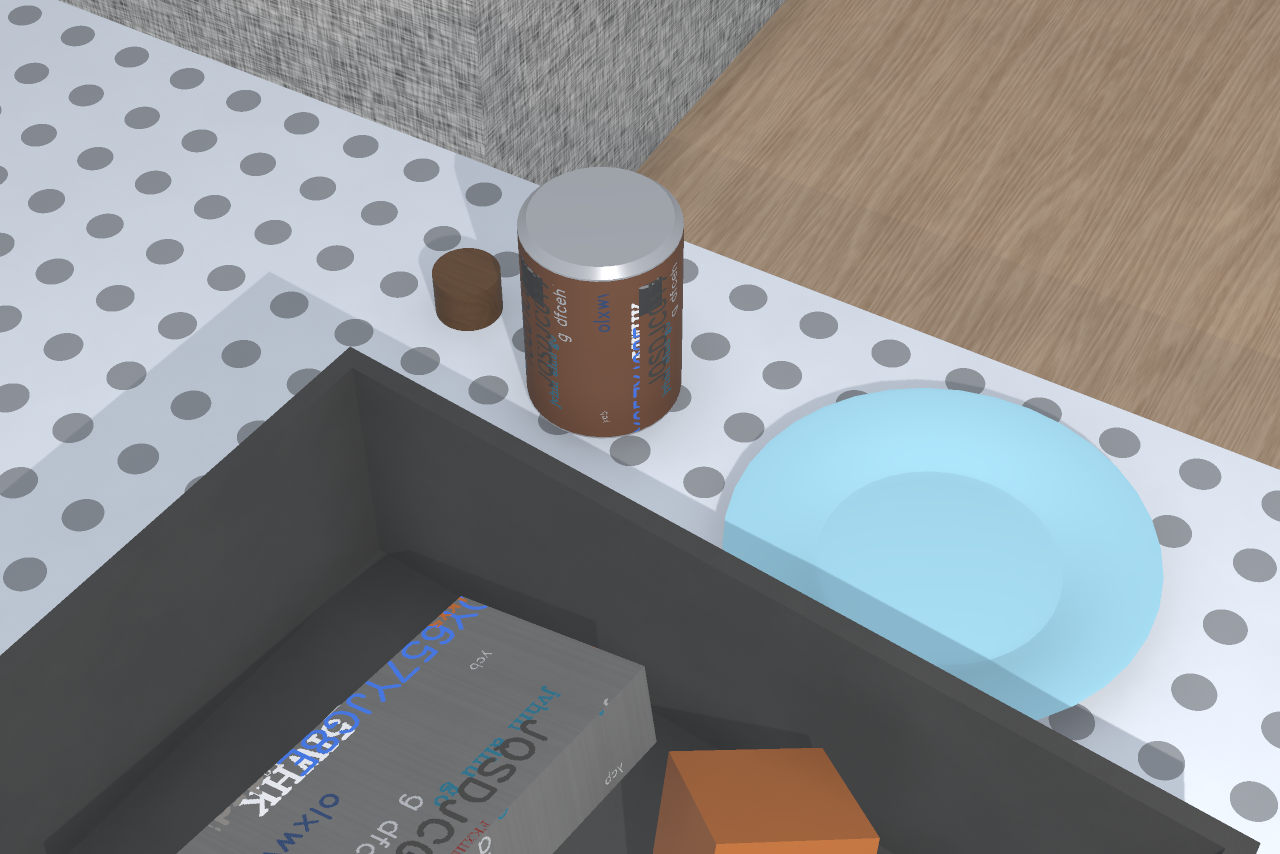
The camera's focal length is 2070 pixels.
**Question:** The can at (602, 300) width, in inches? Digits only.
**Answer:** 2.8

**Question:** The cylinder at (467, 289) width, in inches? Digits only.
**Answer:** 1.3

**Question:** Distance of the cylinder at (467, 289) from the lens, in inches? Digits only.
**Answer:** 39.7

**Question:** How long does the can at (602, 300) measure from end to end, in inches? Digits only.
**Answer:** 4.9

